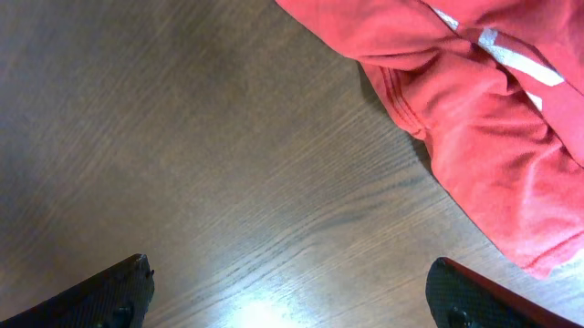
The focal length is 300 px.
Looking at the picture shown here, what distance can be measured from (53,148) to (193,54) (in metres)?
0.17

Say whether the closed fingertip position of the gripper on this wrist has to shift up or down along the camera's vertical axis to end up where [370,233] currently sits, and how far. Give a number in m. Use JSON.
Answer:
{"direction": "down", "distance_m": 0.022}

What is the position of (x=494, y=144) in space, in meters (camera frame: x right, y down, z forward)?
(0.132, -0.012, 0.190)

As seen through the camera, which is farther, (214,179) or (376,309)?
(376,309)

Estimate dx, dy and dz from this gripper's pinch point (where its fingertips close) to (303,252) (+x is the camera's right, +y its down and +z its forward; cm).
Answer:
(1.2, 4.3, 16.2)

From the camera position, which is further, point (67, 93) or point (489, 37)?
point (67, 93)

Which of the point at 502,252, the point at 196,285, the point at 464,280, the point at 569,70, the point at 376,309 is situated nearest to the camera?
the point at 464,280

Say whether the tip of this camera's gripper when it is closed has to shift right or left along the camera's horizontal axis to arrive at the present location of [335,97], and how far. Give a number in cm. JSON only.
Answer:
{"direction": "right", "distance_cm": 3.2}

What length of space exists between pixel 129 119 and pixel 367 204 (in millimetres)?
201

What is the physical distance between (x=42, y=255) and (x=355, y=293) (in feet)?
1.11

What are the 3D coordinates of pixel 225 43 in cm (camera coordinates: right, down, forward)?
(-4.3, -8.2, 20.1)

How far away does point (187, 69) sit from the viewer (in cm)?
21.3

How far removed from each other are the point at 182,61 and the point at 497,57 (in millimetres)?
199

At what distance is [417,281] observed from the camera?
0.808 feet

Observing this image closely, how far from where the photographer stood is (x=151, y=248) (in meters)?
0.29

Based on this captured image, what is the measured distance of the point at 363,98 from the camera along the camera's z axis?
199 millimetres

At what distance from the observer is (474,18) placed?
0.16 meters

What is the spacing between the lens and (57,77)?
0.23 m

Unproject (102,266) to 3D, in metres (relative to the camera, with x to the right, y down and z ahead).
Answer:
(-0.198, 0.110, 0.311)

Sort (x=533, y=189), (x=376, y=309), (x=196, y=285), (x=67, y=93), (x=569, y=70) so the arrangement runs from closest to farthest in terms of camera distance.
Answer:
(x=569, y=70)
(x=533, y=189)
(x=67, y=93)
(x=376, y=309)
(x=196, y=285)

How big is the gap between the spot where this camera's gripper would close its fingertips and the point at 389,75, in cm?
13.6

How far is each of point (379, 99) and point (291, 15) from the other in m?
0.08

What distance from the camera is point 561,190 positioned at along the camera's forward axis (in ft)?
0.63

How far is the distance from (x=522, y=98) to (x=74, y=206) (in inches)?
14.78

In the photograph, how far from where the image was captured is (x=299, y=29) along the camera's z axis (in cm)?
19.0

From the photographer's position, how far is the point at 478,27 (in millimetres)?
164
